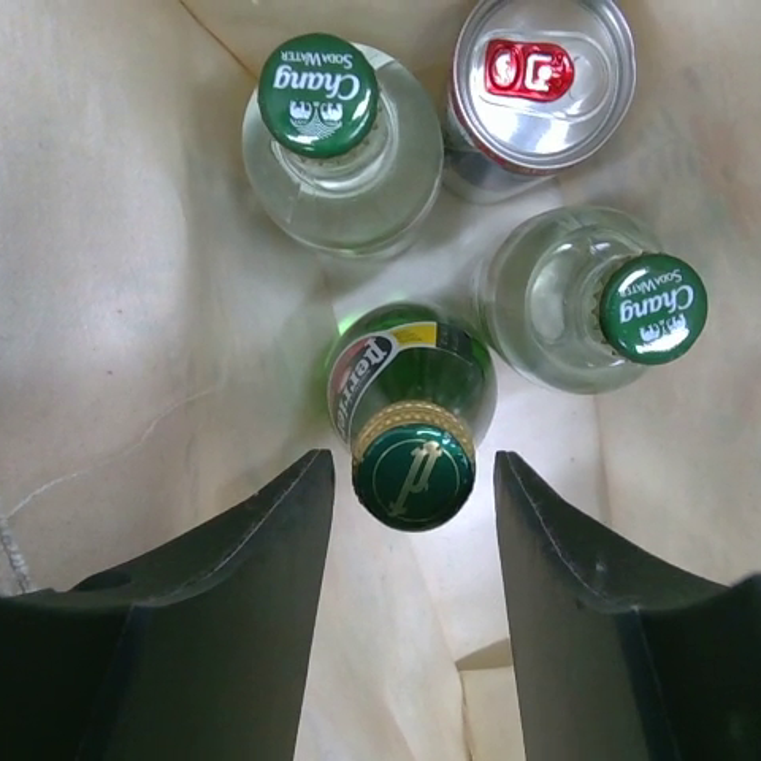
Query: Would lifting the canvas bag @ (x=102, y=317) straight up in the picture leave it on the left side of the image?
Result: yes
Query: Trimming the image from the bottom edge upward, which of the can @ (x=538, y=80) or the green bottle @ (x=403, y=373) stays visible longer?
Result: the can
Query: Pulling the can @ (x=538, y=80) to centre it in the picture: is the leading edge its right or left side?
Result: left
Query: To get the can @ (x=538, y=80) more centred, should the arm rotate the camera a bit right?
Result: yes
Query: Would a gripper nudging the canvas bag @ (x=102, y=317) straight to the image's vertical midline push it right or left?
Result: right
